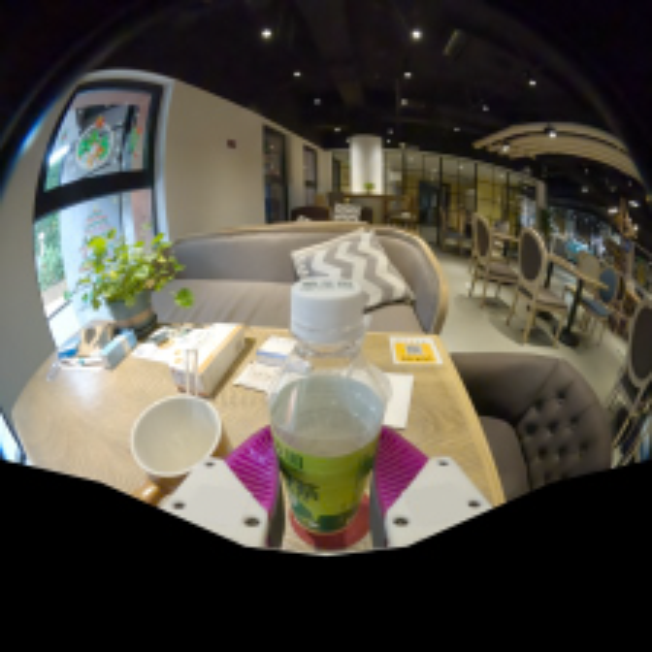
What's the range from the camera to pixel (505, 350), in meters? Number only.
1.669

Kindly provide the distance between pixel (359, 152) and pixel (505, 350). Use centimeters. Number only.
441.6

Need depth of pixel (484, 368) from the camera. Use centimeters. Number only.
59.7

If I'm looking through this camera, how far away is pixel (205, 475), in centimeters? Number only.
7.9

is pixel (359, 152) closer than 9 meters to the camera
Yes.

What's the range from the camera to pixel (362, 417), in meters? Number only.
0.090

